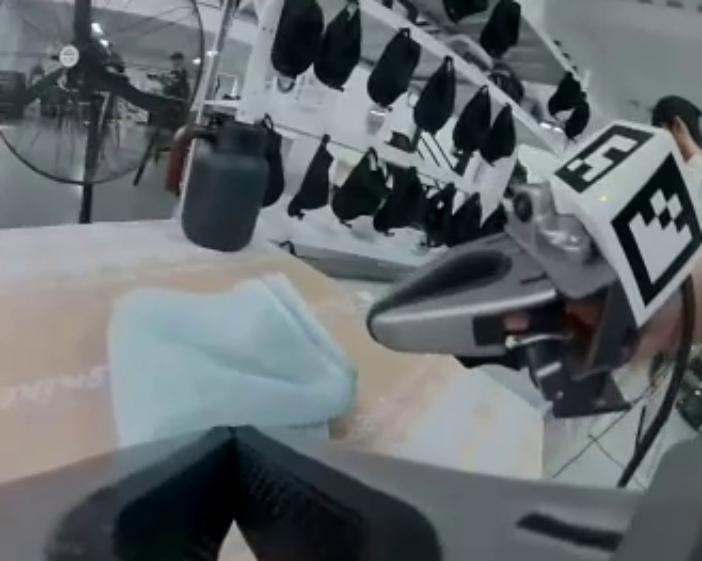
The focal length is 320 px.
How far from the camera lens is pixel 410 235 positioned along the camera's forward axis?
151.3 cm

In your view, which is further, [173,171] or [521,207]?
[173,171]

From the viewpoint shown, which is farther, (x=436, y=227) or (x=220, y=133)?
(x=436, y=227)

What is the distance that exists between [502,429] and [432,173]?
44.83 inches

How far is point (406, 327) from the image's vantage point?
197mm

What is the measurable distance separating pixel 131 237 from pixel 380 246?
1.098 metres

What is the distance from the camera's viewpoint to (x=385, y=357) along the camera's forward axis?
451mm

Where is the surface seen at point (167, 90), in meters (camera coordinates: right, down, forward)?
(-0.512, -0.591, 0.776)

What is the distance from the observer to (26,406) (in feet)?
0.484

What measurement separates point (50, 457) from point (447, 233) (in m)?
1.577

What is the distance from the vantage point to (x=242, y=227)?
1.750 feet

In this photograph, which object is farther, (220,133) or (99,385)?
(220,133)

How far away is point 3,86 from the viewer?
522mm

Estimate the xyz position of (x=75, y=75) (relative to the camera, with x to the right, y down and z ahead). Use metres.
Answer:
(-0.772, -0.647, 0.625)

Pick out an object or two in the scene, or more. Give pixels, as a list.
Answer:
- towel [218, 350]

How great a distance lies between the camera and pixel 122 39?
0.652 m

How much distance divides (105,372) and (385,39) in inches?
52.67

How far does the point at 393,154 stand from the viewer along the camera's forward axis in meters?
1.201
